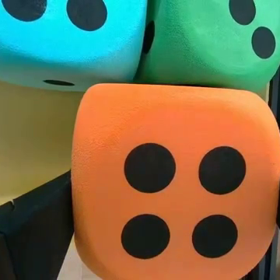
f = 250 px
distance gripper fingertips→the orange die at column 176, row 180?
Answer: 2.1 centimetres
